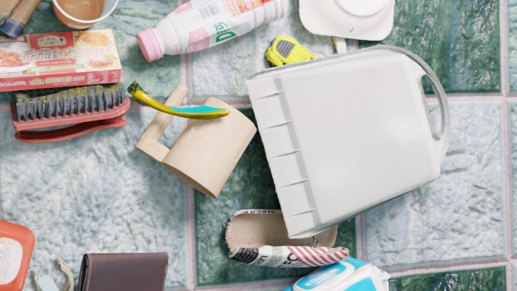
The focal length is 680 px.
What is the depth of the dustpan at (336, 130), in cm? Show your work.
Edge pixels: (267, 161), (448, 107)
Actual span across the line of sight ≈ 25.5 cm
Span in pixels = √((448 - 267)² + (161 - 107)²) = 189 px
Distance from the camera = focal length × actual span / span in pixels = 680 × 25.5 / 189 = 91.7 cm
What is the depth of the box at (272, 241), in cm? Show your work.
Edge pixels: (227, 249), (347, 249)
Actual span across the line of sight ≈ 16.0 cm
Span in pixels = 347 - 227 = 120 px
Distance from the camera = focal length × actual span / span in pixels = 680 × 16.0 / 120 = 90.7 cm
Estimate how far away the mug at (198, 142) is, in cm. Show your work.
Edge pixels: (157, 113), (238, 163)
Actual span across the line of sight ≈ 12.1 cm
Span in pixels = √((238 - 157)² + (163 - 113)²) = 95 px
Distance from the camera = focal length × actual span / span in pixels = 680 × 12.1 / 95 = 86.6 cm
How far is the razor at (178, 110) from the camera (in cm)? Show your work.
Edge pixels: (127, 89), (220, 117)
Actual span across the line of sight ≈ 12.2 cm
Span in pixels = √((220 - 127)² + (117 - 89)²) = 97 px
Distance from the camera = focal length × actual span / span in pixels = 680 × 12.2 / 97 = 85.5 cm
